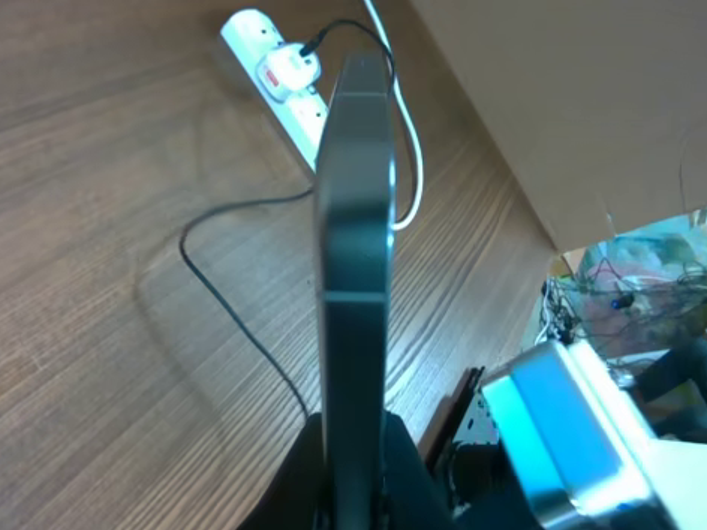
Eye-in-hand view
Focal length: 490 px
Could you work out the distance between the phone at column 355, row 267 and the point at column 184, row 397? A straight line from the phone at column 355, row 267 to the point at column 184, row 397 would be 0.387 metres long.
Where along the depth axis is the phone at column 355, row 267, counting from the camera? The picture puts the phone at column 355, row 267 at a depth of 0.056 metres.
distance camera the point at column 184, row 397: The point at column 184, row 397 sits 0.400 metres from the camera.
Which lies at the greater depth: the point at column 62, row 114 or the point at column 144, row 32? In this photo, of the point at column 62, row 114 and the point at column 144, row 32, the more distant one is the point at column 144, row 32.
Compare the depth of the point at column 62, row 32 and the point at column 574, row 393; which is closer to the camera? Of the point at column 62, row 32 and the point at column 574, row 393, the lower depth value goes to the point at column 574, row 393.
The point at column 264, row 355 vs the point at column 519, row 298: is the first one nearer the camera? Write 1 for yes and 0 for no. 1
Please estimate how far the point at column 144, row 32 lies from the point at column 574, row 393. A string stretched from the point at column 144, row 32 to the point at column 574, row 393 would measure 0.507 metres.
